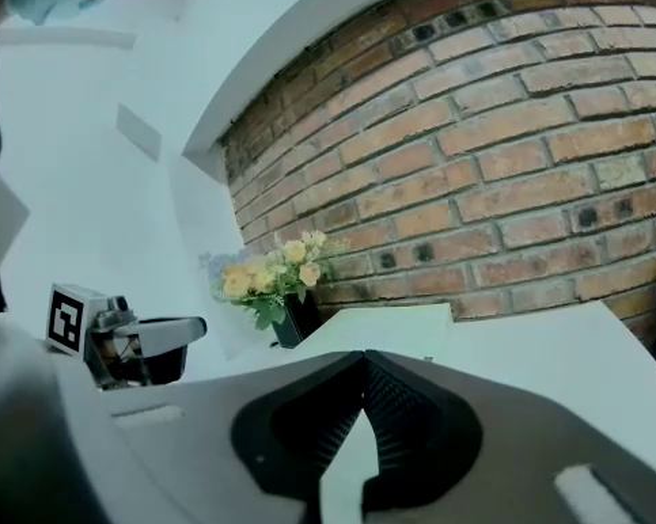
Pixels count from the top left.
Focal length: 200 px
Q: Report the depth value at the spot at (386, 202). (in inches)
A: 14.4
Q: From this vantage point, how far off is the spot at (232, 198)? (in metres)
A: 0.696
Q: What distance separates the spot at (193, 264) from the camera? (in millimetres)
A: 600
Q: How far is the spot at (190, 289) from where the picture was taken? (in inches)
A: 23.0
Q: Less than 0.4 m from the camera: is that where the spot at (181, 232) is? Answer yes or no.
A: no
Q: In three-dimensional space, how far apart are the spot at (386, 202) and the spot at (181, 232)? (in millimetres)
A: 602
